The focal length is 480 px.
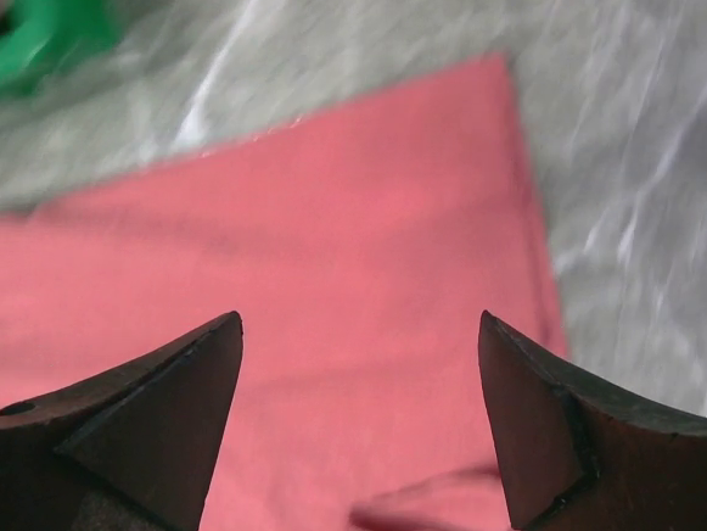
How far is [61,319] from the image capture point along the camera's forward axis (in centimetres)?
29.1

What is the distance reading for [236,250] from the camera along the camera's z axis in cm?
25.6

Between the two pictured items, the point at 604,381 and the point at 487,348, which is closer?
the point at 604,381

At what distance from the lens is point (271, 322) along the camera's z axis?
0.868 feet

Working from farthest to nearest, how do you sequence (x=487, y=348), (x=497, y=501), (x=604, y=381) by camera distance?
(x=497, y=501), (x=487, y=348), (x=604, y=381)

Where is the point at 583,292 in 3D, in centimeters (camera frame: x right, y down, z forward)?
(11.2, 1.3, 22.8)

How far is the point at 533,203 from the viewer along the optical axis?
22.0cm

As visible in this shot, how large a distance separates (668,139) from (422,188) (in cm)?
10.9

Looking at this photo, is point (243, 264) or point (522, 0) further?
point (243, 264)

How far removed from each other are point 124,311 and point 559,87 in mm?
257

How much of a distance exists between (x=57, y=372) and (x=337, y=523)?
199 mm

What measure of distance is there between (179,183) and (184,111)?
36 millimetres

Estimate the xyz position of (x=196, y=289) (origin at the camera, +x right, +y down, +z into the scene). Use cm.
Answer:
(-8.6, 1.3, 26.7)

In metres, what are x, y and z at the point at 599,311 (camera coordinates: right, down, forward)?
(0.121, 0.022, 0.229)

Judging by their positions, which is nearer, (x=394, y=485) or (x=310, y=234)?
(x=310, y=234)

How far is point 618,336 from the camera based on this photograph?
0.23 metres

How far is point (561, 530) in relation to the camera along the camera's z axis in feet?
0.26

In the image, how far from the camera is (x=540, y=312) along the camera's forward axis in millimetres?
235

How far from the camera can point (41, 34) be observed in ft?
0.58

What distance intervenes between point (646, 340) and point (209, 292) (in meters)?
0.23

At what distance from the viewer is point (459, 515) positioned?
28.0 cm

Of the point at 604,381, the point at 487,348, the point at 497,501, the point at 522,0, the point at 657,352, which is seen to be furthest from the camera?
the point at 497,501

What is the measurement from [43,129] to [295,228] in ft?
0.47
